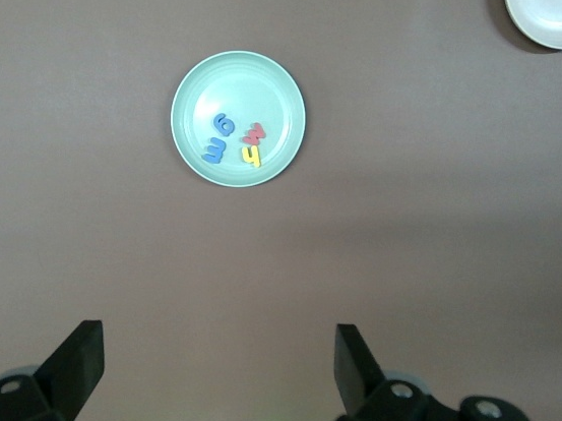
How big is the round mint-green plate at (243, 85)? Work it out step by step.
True size ≈ 19.8 cm
Opposite edges: (238, 51), (238, 186)
Size in the image = 186 - 51 = 135 px
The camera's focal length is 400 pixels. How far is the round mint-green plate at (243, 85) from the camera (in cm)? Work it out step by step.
Depth = focal length * true size / size in the image = 400 * 19.8 / 135 = 58.7 cm
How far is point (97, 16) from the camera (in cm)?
58.0
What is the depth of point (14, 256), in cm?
64.3
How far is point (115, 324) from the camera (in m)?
0.663
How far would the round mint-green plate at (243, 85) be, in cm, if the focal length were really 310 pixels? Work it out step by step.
Depth = focal length * true size / size in the image = 310 * 19.8 / 135 = 45.5 cm
